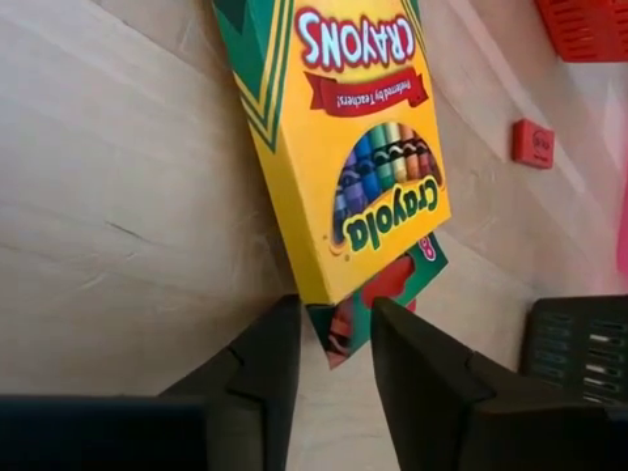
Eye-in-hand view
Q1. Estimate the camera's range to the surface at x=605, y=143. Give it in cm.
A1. 34.9 centimeters

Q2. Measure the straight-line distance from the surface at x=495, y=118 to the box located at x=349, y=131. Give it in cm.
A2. 13.1 centimeters

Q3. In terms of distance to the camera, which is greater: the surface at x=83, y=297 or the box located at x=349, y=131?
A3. the box located at x=349, y=131

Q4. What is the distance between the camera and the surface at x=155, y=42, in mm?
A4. 86 millimeters

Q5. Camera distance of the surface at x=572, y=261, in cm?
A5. 30.7 centimeters

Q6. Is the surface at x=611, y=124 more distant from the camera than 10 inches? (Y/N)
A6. Y

